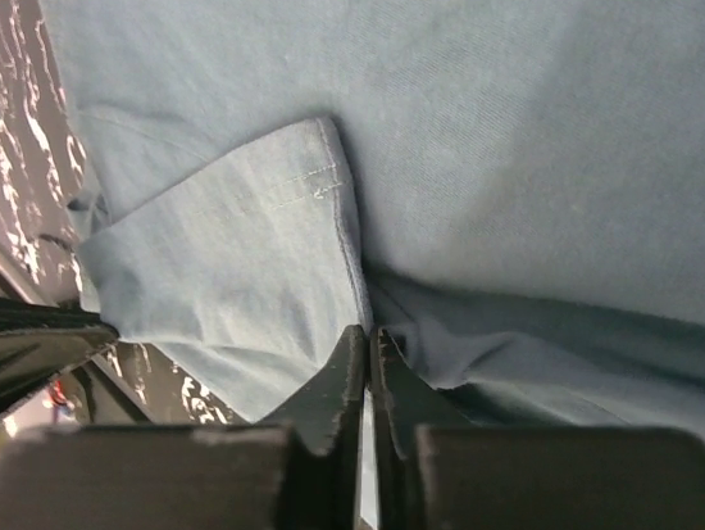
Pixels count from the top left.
The range from the camera to the point at (659,384) is 11.9 cm.
From the camera's viewpoint, the closer of the point at (85,73) and the point at (480,326) is the point at (480,326).
Of the point at (396,386) and the point at (204,306), the one nearer the lens is the point at (396,386).
Relative to the camera, the point at (9,266) sits at a depth of 51.0 cm.
The 3D distance between the point at (332,95) and the point at (396,386) comes to 9.6 cm.
The actual distance between the point at (659,384) and the point at (85,73) is close to 26.8 cm.
